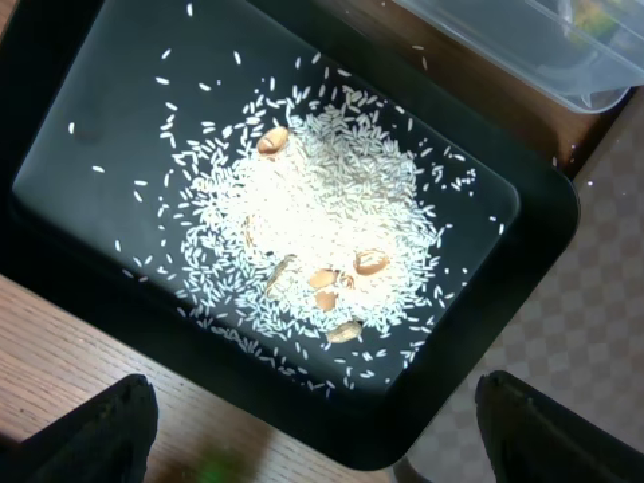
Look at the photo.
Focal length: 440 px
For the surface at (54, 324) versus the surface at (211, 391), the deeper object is the surface at (54, 324).
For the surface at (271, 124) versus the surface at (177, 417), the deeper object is the surface at (177, 417).
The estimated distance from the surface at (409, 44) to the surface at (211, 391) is twenty-one centimetres.
